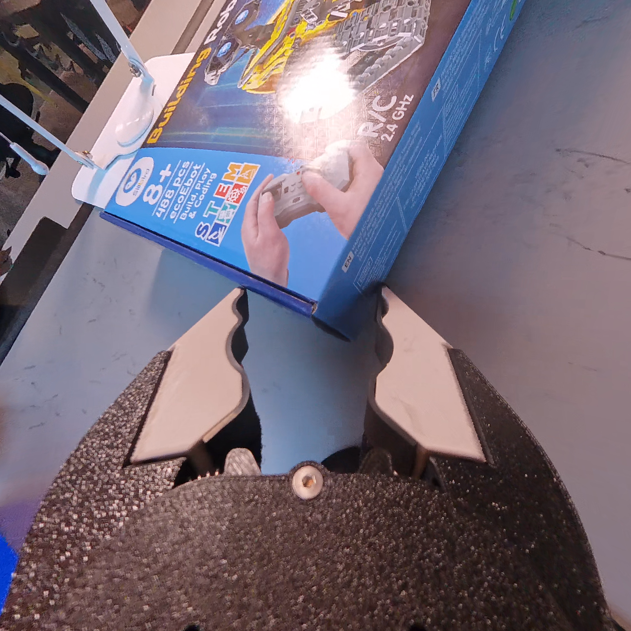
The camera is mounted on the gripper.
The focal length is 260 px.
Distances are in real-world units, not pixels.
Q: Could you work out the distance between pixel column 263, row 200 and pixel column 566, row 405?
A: 17.9 cm.
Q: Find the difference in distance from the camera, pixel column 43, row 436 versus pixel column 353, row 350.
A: 8.7 cm.
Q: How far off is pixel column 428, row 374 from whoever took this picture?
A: 8.2 cm.
